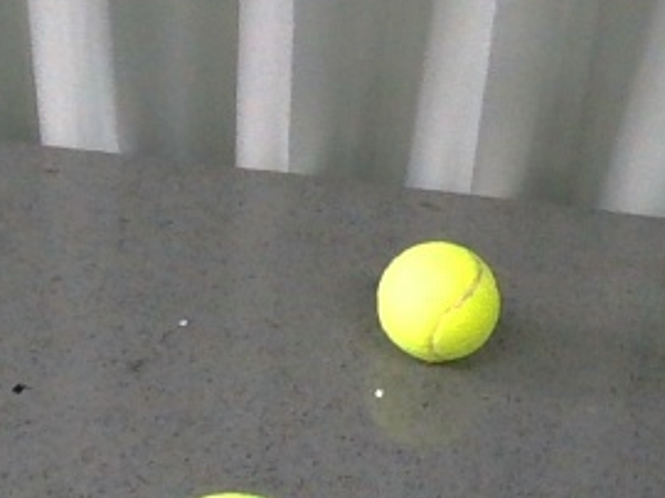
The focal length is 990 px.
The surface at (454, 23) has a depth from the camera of 68.0cm.
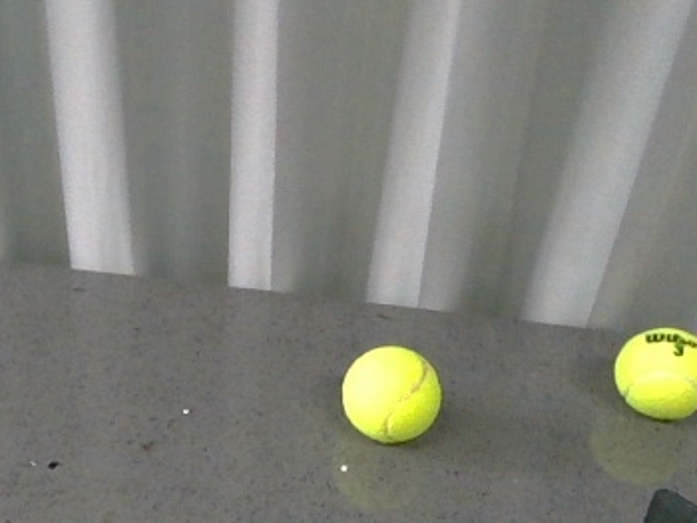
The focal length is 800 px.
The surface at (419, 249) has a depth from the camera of 72.0cm.
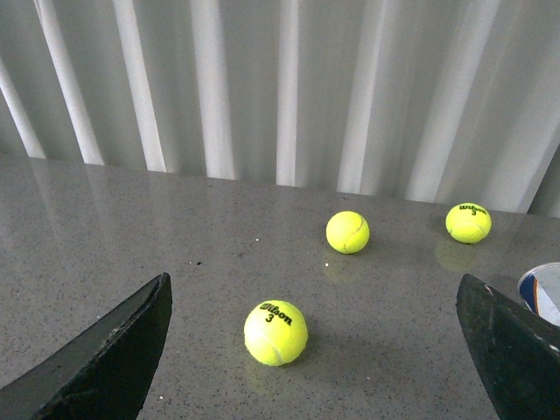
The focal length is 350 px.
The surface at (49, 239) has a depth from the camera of 55.9cm.
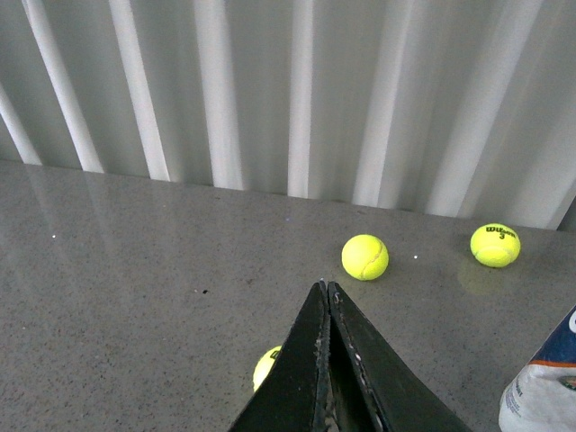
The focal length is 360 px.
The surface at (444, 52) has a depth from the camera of 54.3cm.
